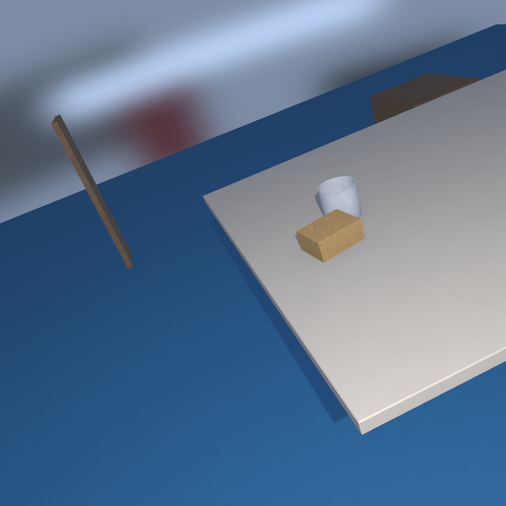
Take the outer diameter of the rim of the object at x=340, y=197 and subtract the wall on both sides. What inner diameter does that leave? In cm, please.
9.4 centimetres
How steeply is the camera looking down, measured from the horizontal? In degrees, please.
29 degrees
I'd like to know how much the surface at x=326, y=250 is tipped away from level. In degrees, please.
90 degrees
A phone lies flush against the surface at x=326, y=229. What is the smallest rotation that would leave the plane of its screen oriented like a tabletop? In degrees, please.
0 degrees
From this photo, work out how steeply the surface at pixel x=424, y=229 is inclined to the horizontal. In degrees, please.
0 degrees
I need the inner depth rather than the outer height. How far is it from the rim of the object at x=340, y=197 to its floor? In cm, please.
8.9 centimetres
